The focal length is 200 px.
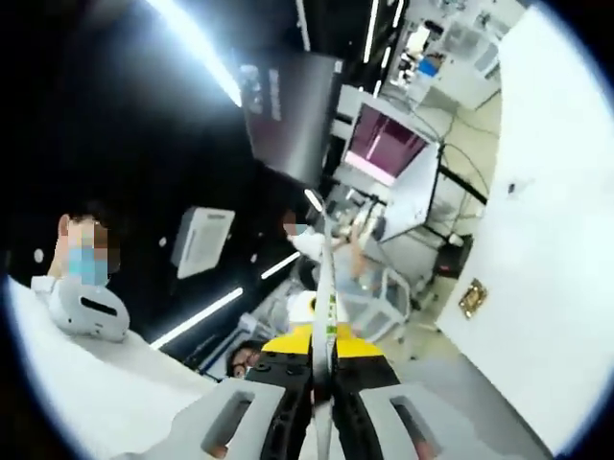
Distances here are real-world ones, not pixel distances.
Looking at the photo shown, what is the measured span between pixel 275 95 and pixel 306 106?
108 mm

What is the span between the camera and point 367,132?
558mm

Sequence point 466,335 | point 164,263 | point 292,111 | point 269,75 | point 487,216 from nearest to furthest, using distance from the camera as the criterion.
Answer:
1. point 466,335
2. point 487,216
3. point 269,75
4. point 292,111
5. point 164,263

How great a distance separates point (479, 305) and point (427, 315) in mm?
1412

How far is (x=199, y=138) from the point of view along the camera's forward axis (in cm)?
170.4

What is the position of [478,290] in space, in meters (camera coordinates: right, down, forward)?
(0.285, 0.092, 0.275)

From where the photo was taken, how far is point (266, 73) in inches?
16.22

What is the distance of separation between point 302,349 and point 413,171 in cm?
60.8

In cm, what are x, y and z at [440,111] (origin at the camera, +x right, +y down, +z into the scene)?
(194.2, -206.5, 234.4)

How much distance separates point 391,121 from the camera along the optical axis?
1.519 feet

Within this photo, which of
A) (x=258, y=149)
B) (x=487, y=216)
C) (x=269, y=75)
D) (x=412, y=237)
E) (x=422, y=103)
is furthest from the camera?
(x=422, y=103)

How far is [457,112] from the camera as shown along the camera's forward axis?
2298 mm

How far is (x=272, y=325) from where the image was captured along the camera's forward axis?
4181 mm

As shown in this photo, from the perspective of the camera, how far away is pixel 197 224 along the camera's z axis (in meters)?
2.085

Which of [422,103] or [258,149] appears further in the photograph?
[422,103]

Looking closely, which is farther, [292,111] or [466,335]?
[292,111]

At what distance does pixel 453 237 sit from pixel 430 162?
3.836 ft

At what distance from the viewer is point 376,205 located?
1471mm

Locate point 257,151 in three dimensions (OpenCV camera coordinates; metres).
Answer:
(-0.289, -0.409, 0.848)

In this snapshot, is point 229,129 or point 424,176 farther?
point 229,129

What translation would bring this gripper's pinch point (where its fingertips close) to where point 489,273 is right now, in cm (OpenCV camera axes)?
(29.0, 0.4, 13.6)

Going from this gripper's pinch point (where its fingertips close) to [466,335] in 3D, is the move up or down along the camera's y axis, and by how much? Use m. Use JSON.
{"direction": "down", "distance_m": 0.108}

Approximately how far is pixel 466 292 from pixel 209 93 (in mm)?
2430

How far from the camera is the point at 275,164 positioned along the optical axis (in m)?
0.880

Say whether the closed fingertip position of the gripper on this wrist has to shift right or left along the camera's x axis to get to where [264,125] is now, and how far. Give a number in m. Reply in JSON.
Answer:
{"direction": "left", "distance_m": 0.216}

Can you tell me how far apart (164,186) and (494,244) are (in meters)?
2.412

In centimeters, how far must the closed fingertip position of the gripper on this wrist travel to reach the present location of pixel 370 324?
133.1
